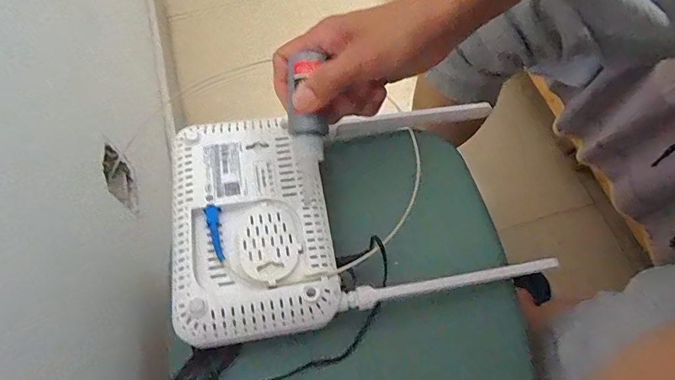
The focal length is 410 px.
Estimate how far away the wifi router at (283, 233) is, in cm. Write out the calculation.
Edges: (171, 324), (557, 259)
True size ≈ 32.3 cm
Size in the image = √((557 − 171)² + (324 − 259)²) = 391 px
Depth = focal length × true size ÷ size in the image = 410 × 32.3 ÷ 391 = 33.9 cm
